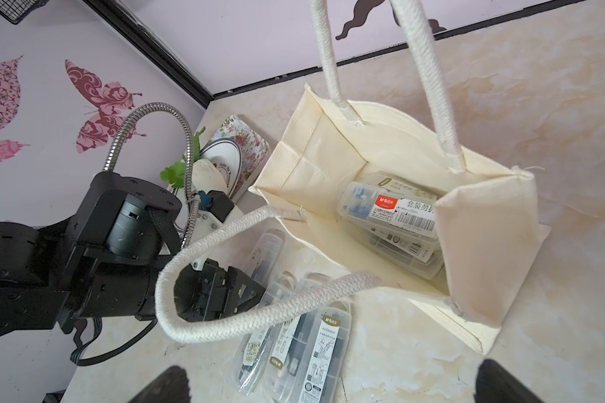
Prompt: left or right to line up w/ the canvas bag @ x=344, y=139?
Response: Relative to the gripper, the canvas bag @ x=344, y=139 is on the right.

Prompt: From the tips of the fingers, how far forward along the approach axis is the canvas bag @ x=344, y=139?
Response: Counting only the direction the gripper points, the canvas bag @ x=344, y=139 is ahead of the jaw tips by 27.2 centimetres.

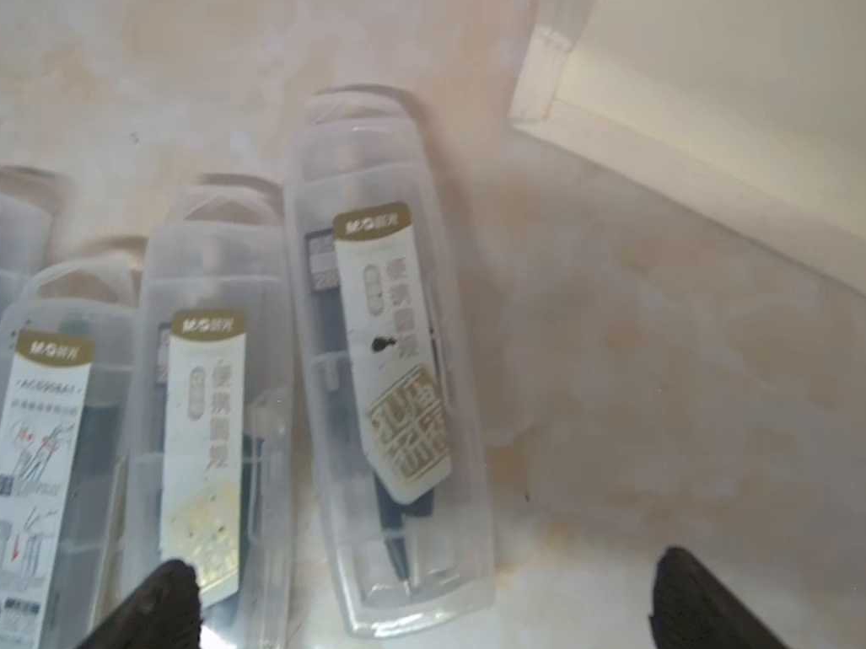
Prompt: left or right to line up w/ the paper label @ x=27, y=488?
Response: Relative to the gripper, the paper label @ x=27, y=488 is on the left.

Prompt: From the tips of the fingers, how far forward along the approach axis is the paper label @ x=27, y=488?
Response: Counting only the direction the gripper points, the paper label @ x=27, y=488 is ahead of the jaw tips by 5.2 centimetres.

